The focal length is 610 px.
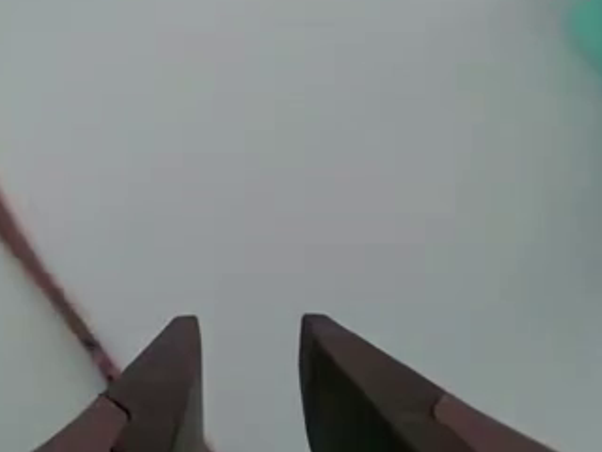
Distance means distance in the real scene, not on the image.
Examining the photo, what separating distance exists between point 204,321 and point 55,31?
0.479 feet

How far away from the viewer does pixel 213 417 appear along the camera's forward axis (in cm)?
21.4

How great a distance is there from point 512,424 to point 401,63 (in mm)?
173

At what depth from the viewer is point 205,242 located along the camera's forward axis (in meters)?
0.242

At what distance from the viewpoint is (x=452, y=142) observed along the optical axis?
30.7 cm

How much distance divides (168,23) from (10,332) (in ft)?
0.525

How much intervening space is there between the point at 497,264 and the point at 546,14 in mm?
164

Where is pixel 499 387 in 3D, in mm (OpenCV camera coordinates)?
(77, 64, 259)

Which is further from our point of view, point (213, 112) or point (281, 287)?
point (213, 112)

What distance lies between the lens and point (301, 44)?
30.4 cm

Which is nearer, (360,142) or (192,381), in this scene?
(192,381)

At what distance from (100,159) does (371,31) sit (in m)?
0.157

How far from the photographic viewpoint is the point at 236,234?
24.8 cm

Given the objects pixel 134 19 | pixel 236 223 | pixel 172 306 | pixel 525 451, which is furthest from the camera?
pixel 134 19

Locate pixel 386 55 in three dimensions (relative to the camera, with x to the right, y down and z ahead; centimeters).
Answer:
(4.0, -8.4, 31.8)

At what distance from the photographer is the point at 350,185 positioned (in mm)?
277

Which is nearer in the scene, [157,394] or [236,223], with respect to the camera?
[157,394]

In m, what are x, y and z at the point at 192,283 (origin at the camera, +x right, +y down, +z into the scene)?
(-0.042, 0.022, 0.232)

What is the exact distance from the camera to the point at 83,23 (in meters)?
0.266

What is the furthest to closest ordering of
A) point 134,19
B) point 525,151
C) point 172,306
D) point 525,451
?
point 525,151
point 134,19
point 172,306
point 525,451

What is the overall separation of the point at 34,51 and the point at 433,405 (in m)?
0.239

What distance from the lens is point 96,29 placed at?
0.268m

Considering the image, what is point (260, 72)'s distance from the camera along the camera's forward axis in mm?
288
